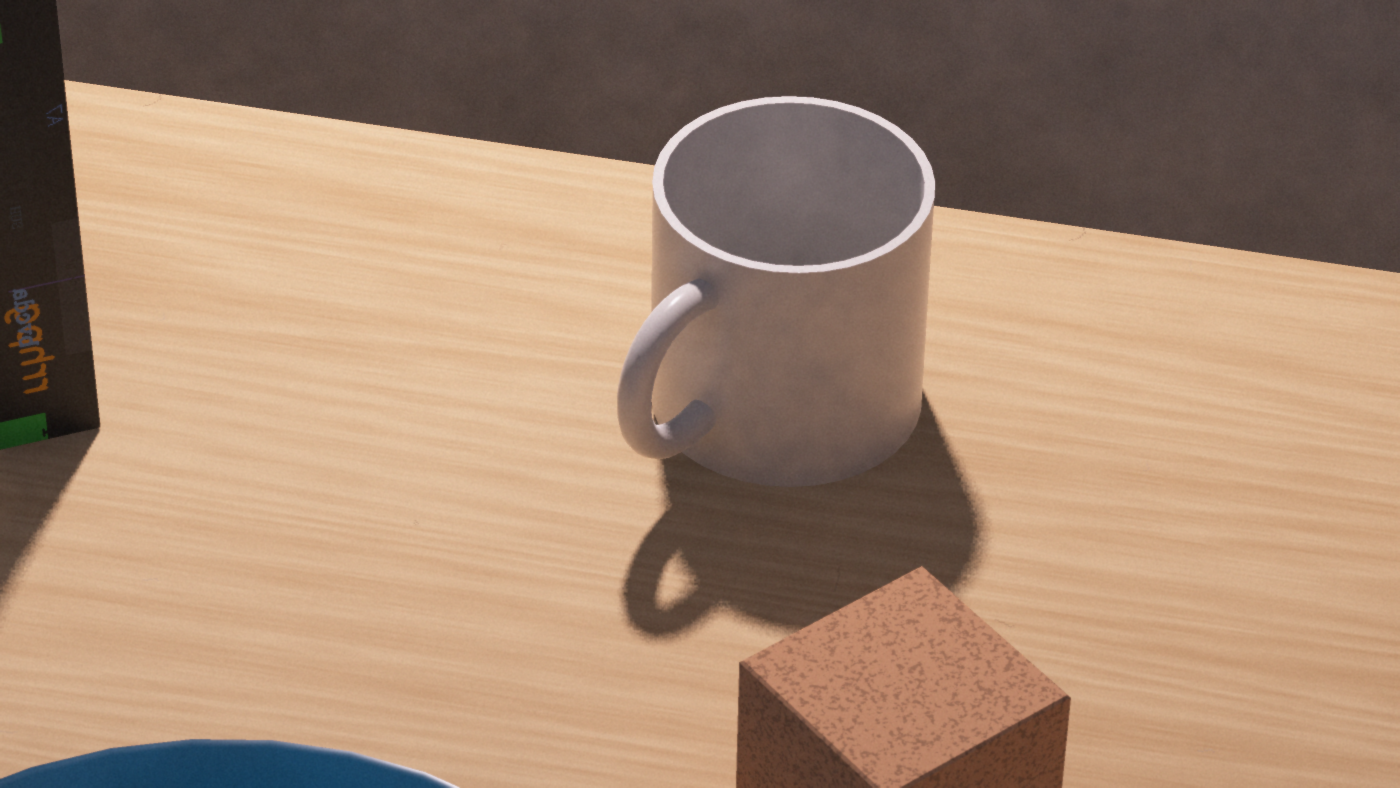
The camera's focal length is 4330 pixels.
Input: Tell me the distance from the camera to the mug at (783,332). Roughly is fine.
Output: From where the picture was taken, the mug at (783,332) is about 125 cm away.
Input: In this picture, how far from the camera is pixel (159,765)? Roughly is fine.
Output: The estimated depth of pixel (159,765) from the camera is 117 cm.
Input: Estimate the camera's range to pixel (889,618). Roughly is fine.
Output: The estimated depth of pixel (889,618) from the camera is 114 cm.
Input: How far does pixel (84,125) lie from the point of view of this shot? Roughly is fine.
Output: Relative to the camera, pixel (84,125) sits at a depth of 141 cm.
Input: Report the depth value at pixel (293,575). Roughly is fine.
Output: Seen from the camera, pixel (293,575) lies at a depth of 125 cm.
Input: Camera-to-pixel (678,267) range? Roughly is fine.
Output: The estimated depth of pixel (678,267) from the camera is 125 cm.
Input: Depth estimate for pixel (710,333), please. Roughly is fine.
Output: Pixel (710,333) sits 126 cm from the camera.
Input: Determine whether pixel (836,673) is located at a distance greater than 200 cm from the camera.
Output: no
